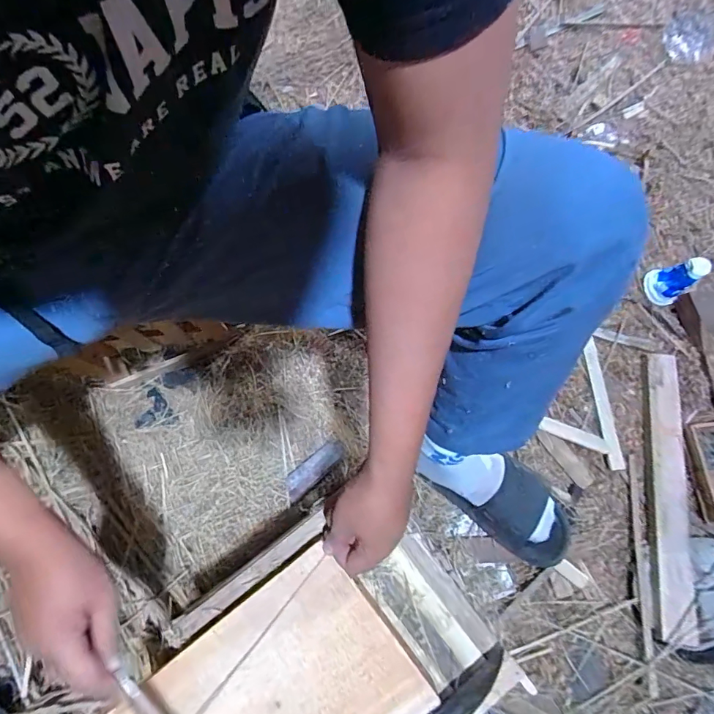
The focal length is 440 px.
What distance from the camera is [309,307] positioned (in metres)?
0.422

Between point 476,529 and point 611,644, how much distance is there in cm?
25.2

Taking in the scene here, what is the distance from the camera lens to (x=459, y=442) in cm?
59.5

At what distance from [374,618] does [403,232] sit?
0.381m

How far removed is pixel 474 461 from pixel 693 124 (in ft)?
2.695

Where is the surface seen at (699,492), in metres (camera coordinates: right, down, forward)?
(0.561, 0.223, 0.724)

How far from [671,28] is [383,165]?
1128 mm

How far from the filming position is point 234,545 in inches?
26.43

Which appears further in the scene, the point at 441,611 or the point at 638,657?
the point at 638,657

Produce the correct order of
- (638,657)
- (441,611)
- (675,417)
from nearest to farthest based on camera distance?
(441,611) → (638,657) → (675,417)

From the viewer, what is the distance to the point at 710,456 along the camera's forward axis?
0.755 m

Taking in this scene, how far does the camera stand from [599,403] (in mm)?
792

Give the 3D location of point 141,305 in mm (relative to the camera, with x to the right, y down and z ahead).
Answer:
(-205, -49, 415)

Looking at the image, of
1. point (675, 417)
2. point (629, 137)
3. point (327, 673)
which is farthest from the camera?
point (629, 137)

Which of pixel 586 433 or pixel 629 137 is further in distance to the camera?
pixel 629 137

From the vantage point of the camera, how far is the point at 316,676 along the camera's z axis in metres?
0.424

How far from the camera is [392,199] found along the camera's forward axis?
0.280m

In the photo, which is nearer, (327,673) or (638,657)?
(327,673)

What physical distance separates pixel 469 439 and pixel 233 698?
1.287ft

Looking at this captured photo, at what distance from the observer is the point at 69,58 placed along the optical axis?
177 mm

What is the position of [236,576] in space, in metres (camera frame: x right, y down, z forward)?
(-0.137, 0.248, 0.482)

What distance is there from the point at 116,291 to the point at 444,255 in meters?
0.302

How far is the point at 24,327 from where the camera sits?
0.389 m
